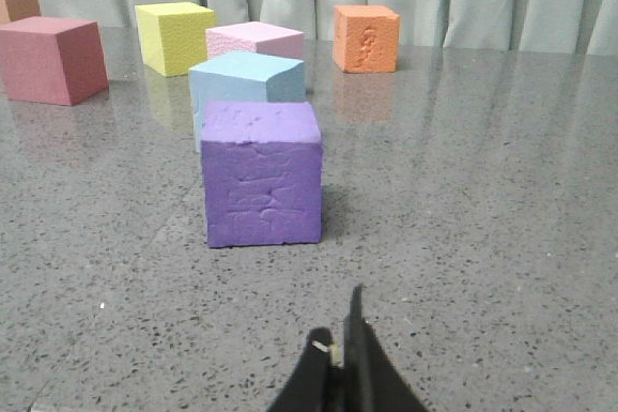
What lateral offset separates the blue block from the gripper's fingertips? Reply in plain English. It's 0.064 metres to the left.
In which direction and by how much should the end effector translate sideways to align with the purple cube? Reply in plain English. Something like 0.038 metres to the left.
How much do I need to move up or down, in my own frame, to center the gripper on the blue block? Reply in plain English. 0.039 metres up relative to the gripper axis.
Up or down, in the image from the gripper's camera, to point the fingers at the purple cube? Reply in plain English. That's a move up.
